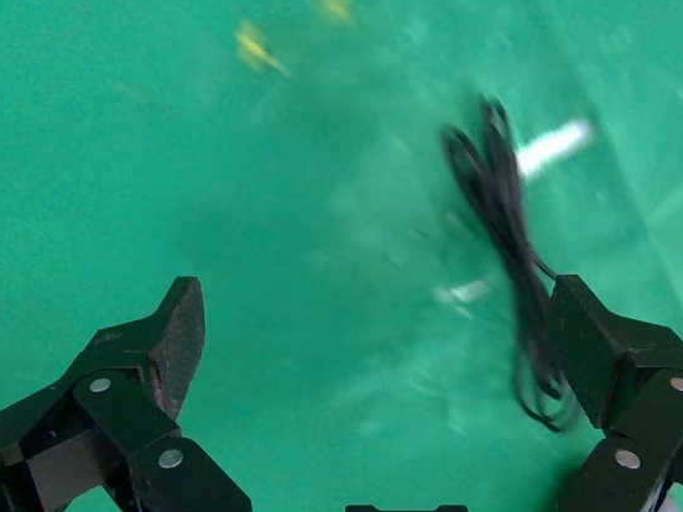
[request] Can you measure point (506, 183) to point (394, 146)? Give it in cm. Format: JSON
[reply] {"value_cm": 5.5}
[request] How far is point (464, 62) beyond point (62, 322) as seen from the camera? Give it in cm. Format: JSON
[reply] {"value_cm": 3.3}
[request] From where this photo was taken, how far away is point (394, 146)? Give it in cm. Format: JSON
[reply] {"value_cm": 25.0}
